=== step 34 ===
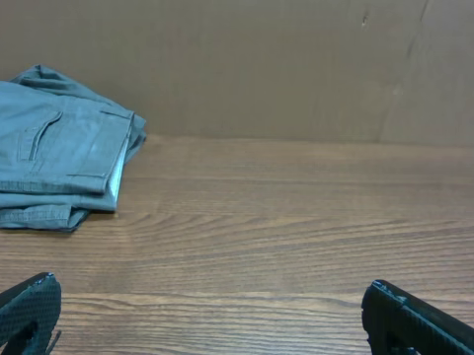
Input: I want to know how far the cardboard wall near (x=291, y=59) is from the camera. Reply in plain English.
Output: Close to 55.6 centimeters.
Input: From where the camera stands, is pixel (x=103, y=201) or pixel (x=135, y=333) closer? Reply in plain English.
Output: Pixel (x=135, y=333).
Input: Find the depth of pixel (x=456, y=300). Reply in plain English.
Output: 32.4 centimeters from the camera.
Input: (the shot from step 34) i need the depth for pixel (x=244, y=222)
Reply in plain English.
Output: That's 39.6 centimeters.
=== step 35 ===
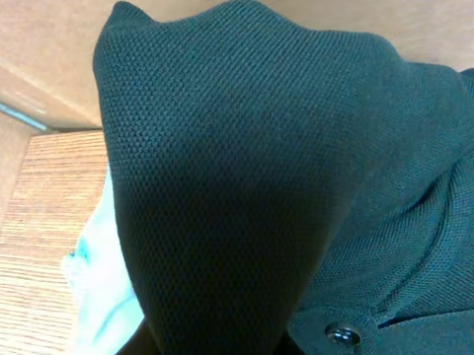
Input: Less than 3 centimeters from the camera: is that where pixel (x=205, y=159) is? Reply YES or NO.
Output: NO.
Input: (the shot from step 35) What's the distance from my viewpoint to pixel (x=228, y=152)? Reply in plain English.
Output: It's roughly 6.8 centimeters from the lens.
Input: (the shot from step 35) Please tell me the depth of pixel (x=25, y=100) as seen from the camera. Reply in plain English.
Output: I'd estimate 31.9 centimeters.
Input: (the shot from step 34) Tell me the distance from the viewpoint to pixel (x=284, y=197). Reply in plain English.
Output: 45.5 centimeters.
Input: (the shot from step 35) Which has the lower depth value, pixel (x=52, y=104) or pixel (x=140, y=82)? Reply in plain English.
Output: Pixel (x=140, y=82) is closest.
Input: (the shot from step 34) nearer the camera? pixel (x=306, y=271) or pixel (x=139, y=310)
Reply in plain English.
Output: The closer one is pixel (x=139, y=310).
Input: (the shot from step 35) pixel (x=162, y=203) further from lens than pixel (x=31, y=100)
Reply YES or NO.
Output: NO.
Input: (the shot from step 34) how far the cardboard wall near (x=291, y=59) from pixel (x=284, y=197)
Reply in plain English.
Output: Somewhere around 25.2 centimeters.
